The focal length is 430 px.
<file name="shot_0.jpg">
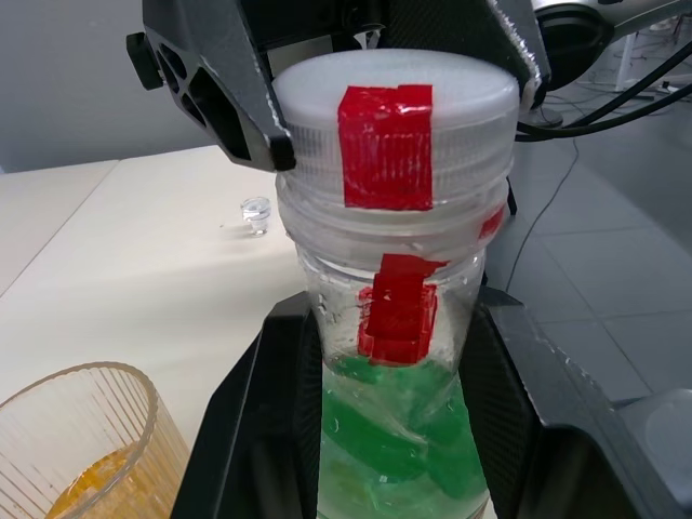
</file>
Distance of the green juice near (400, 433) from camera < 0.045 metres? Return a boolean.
False
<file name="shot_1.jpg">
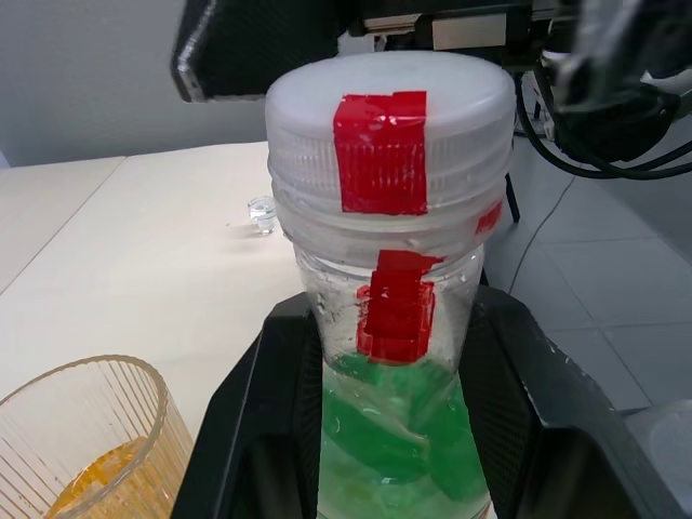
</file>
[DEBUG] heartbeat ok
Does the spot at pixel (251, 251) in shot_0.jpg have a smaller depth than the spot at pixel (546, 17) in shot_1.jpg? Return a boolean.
False
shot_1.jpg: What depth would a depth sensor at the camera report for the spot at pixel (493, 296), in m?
0.076 metres
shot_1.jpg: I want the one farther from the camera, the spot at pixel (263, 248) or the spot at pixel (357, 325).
The spot at pixel (263, 248)
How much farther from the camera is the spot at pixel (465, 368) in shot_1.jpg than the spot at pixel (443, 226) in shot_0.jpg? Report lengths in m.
0.023 metres
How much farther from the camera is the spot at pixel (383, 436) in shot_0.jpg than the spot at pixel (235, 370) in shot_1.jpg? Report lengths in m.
0.021 metres
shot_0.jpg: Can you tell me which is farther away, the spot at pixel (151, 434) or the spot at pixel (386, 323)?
The spot at pixel (151, 434)
